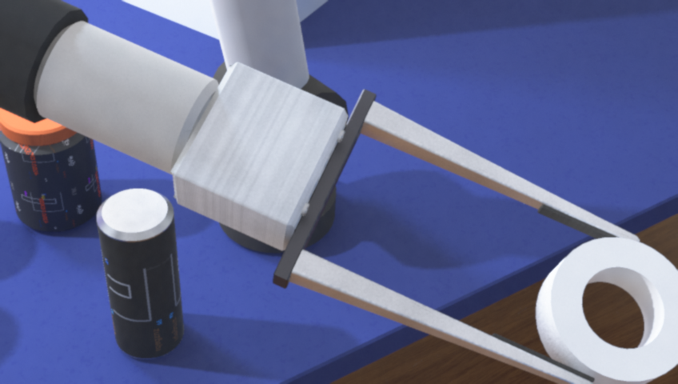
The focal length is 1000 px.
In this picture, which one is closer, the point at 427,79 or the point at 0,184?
the point at 0,184

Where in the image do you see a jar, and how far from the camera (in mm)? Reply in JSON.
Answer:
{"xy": [49, 173], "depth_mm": 812}

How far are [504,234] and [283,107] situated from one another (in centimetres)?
53.2

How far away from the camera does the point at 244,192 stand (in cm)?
37.1

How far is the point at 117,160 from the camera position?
0.938m

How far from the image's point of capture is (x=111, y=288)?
718mm

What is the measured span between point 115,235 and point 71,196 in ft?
0.583

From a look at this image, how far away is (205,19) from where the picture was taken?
109.3 cm

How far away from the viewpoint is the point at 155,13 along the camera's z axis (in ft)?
3.713

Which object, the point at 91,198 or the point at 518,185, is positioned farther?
the point at 91,198

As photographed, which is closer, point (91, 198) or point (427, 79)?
point (91, 198)

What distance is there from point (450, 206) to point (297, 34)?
0.251m

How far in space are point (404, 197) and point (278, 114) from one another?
1.772ft

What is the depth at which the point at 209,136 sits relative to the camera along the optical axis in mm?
378

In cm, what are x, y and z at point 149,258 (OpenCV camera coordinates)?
(-13.1, 4.6, 69.0)

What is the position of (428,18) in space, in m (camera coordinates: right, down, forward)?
(0.103, -0.201, 1.153)

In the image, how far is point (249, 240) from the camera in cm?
84.5

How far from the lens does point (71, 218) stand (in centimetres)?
85.1
